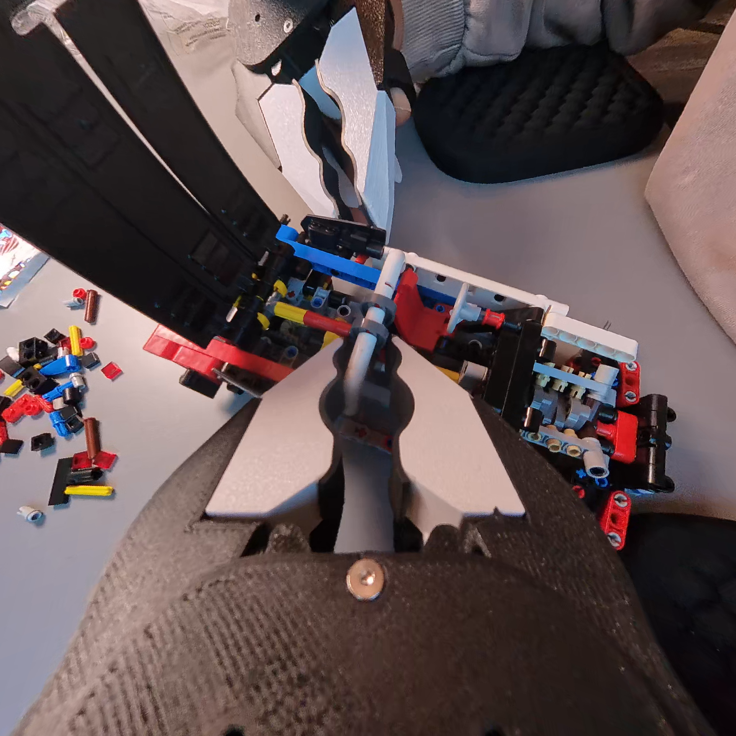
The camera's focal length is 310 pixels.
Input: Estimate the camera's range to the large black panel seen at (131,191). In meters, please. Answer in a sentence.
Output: Along the camera's viewing axis, the large black panel seen at (131,191) is 0.095 meters out.
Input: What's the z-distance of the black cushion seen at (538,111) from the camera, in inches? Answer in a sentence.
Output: In this image, the depth of the black cushion seen at (538,111) is roughly 9.3 inches.
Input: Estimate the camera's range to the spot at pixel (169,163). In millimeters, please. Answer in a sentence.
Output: Along the camera's viewing axis, the spot at pixel (169,163) is 101 millimeters out.
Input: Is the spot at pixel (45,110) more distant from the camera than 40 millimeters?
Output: yep
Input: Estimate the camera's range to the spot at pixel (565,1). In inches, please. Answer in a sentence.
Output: Seen from the camera, the spot at pixel (565,1) lies at a depth of 9.2 inches.
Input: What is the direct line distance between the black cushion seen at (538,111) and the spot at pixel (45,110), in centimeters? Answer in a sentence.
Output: The real-world distance between the black cushion seen at (538,111) and the spot at pixel (45,110) is approximately 29.5 centimeters.
